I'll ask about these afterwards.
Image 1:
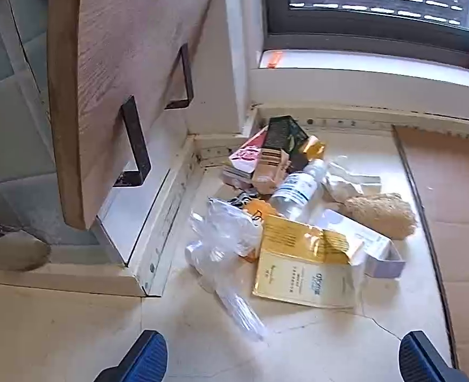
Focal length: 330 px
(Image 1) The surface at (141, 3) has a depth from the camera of 19.9 centimetres.
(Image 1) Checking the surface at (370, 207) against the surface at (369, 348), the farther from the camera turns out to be the surface at (370, 207).
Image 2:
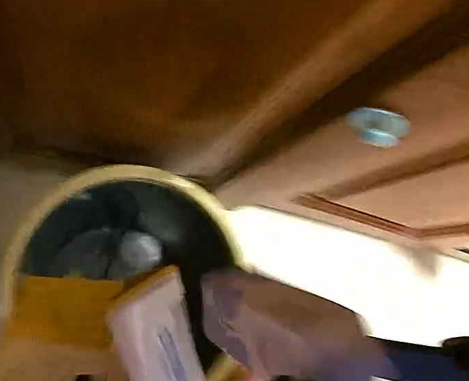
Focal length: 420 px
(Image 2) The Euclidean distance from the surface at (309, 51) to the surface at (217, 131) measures 17.0 centimetres.
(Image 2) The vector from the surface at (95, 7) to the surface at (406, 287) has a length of 71.9 centimetres.
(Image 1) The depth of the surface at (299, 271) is 33.8 centimetres.
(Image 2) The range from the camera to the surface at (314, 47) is 25.6 centimetres.
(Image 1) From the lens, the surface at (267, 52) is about 61.1 centimetres away.
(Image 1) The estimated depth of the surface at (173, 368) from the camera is 29.3 centimetres.
